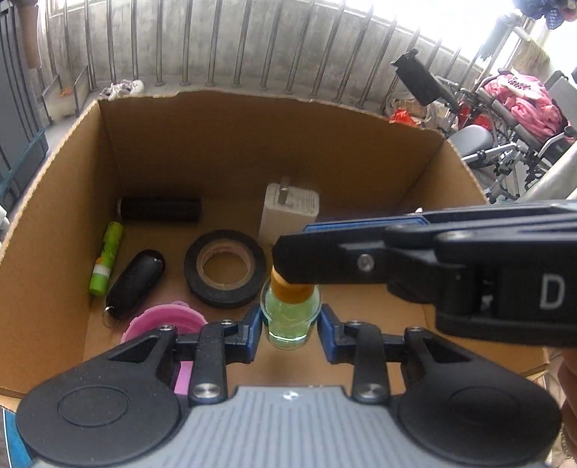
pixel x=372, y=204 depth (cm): 27.0
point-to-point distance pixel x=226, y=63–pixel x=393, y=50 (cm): 90.6
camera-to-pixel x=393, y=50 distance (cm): 119.1
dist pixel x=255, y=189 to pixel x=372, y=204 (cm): 11.7
